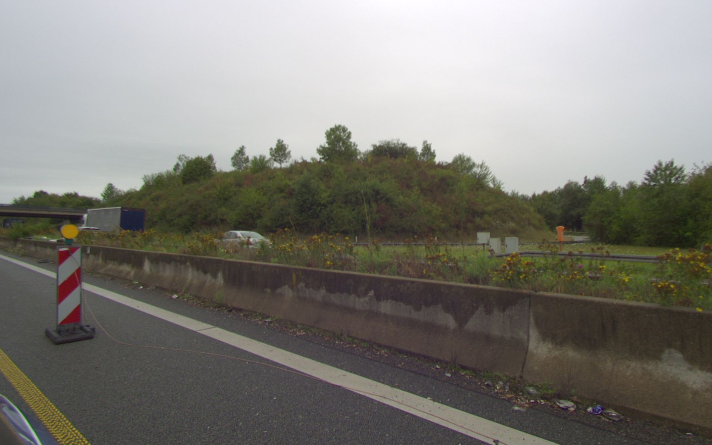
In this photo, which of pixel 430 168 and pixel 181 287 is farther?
pixel 430 168

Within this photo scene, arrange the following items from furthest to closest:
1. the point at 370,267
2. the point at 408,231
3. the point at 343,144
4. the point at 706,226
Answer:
the point at 343,144
the point at 408,231
the point at 706,226
the point at 370,267

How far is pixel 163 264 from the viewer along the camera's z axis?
1017 centimetres

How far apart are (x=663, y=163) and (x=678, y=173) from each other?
1.72m

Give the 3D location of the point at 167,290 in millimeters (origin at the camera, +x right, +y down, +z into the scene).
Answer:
(-4113, 1435, 9578)

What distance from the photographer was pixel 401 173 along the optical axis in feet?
232

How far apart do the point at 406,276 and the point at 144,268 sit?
8.06 meters

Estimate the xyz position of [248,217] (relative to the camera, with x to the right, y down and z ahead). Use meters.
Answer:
(-15.05, -0.73, 60.68)

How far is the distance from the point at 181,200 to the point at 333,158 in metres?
28.5

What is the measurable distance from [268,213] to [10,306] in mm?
52826

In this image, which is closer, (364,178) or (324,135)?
(364,178)

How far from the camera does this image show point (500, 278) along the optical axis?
16.6ft

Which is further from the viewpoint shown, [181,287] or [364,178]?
[364,178]

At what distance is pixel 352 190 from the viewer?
59.0 meters

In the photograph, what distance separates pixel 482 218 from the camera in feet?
212

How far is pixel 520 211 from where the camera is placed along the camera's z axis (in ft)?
240

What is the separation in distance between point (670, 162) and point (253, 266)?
132ft

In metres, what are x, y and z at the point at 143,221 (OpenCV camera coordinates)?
(-23.82, -0.18, 49.02)

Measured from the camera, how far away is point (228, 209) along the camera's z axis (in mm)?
66223

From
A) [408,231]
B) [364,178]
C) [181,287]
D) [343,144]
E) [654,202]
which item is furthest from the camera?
[343,144]

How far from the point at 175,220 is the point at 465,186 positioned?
158 ft

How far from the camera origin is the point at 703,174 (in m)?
34.7

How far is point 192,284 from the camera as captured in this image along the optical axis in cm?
900
